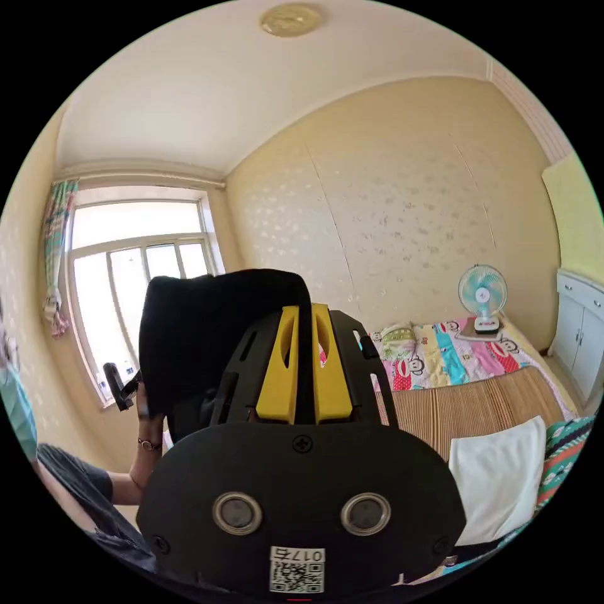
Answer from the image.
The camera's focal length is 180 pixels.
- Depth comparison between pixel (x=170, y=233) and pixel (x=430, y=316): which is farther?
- pixel (x=170, y=233)
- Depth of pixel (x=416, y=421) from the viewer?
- about 0.60 meters
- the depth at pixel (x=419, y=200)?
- about 1.08 meters
